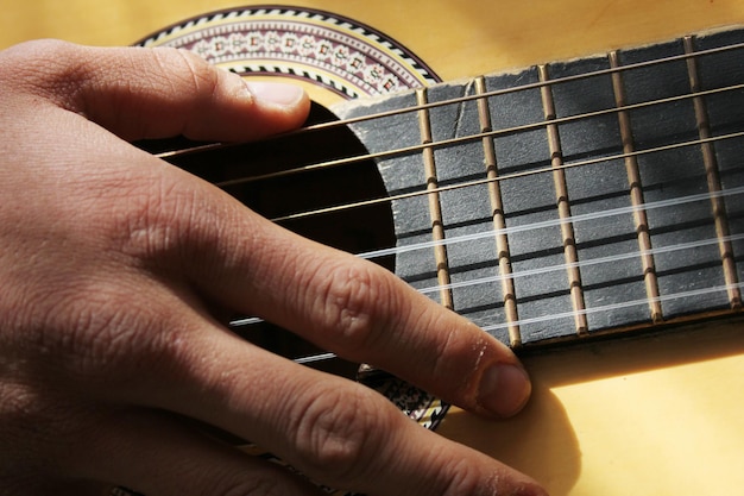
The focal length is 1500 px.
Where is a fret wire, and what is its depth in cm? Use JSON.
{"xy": [637, 195], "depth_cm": 32.4}
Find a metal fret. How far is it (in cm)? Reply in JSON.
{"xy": [712, 181], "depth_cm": 32.1}
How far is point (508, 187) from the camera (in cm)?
33.2
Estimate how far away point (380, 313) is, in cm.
30.3
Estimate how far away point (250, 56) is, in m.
0.37
